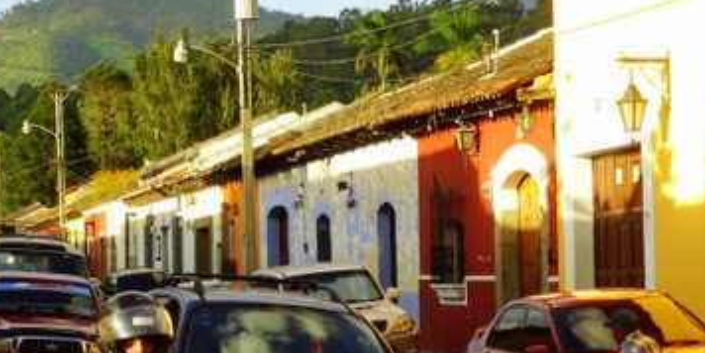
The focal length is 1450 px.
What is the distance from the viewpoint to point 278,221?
40628 mm

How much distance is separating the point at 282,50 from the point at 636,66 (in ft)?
194

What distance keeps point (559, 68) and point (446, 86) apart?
27.6 ft

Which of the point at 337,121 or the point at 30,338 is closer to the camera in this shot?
the point at 30,338

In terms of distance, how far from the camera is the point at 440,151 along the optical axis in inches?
1086

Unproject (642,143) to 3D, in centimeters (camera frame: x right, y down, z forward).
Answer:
(401, -45, 2018)

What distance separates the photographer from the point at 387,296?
2332 cm

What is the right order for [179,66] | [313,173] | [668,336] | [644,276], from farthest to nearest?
1. [179,66]
2. [313,173]
3. [644,276]
4. [668,336]

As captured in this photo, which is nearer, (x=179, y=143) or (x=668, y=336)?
(x=668, y=336)

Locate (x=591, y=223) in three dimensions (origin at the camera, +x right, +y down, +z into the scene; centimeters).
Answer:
(365, 71, 2229)

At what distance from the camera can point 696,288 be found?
61.8ft

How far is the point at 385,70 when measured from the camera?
61.3 m

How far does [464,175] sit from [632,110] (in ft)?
23.2

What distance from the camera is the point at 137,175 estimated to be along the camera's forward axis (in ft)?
224

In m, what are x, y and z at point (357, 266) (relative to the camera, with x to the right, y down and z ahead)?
(0.08, 1.46, 23.46)

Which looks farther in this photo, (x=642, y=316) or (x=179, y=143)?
(x=179, y=143)

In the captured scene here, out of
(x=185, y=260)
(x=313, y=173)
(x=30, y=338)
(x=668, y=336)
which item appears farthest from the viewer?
(x=185, y=260)

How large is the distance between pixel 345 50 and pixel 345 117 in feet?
130

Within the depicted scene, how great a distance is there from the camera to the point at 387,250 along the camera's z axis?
102ft

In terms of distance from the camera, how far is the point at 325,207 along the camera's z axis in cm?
3499

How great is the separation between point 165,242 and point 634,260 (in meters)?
36.4

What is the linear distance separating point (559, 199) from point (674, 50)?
4.32 metres

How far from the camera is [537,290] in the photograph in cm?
2441
